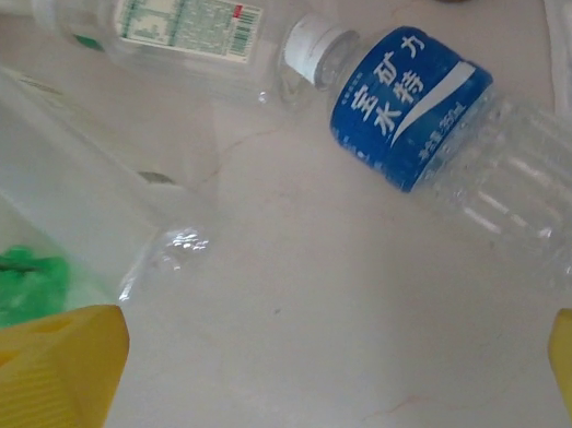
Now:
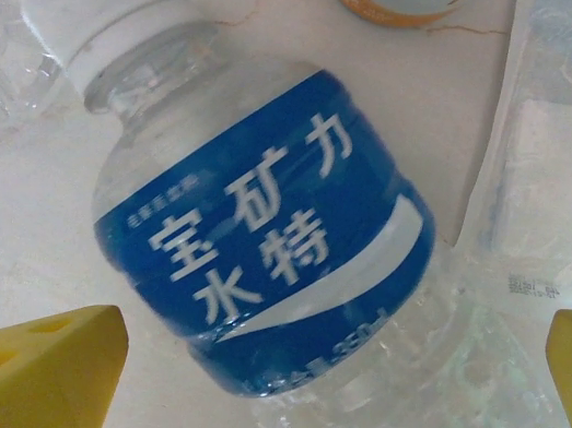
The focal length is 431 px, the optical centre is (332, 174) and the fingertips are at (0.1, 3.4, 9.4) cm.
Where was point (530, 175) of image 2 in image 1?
out of view
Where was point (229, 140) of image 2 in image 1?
[369, 57]
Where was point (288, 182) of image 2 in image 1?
[397, 63]
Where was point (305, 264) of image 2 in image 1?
[414, 92]
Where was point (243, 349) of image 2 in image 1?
[399, 140]
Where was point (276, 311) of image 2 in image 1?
[409, 116]
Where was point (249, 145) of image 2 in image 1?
[377, 55]
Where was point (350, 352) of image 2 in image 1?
[449, 126]
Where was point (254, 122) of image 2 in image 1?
[377, 47]
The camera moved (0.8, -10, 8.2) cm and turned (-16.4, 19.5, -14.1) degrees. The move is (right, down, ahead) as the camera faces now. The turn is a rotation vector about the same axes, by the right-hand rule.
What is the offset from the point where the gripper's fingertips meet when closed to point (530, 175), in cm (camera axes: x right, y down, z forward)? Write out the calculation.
In image 1: out of view, so can't triangulate
Depth by eye ~ 13.6 cm
Right of the camera = (x - centre x) * depth / focal length = (530 - 332) * 13.6 / 431 = 6.2 cm
Down from the camera = (y - centre y) * depth / focal length = (175 - 174) * 13.6 / 431 = 0.0 cm
From the fingertips = (right, down, depth) - fingertips = (6.2, 0.0, 13.6) - (0.1, 3.4, 9.4) = (6.1, -3.4, 4.2) cm
Between the fingers? no
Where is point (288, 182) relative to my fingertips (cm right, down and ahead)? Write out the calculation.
In image 1: (397, 63)
Lens distortion: small
Corrected for the turn = (397, 63) rotated by (16.4, -19.5, 14.1) degrees = (293, -79)
Shift in y = -79 - 182 = -261 px
Pixels from centre = -79 - 174 = -253 px
Depth = (focal length * move down - pixels from centre * move ahead) / shift = (431 * (-10) - (-253) * 8.2) / (-261) = (-4310 - (-2074.6)) / (-261) = -2235.4 / (-261) = 8.6 cm
Right of the camera = (x - centre x) * depth / focal length = (288 - 332) * 8.6 / 431 = -0.9 cm
Down from the camera = (y - centre y) * depth / focal length = (182 - 174) * 8.6 / 431 = 0.2 cm
From the fingertips = (right, down, depth) - fingertips = (-0.9, 0.2, 8.6) - (0.1, 3.4, 9.4) = (-1.0, -3.2, -0.8) cm
Between the fingers? no
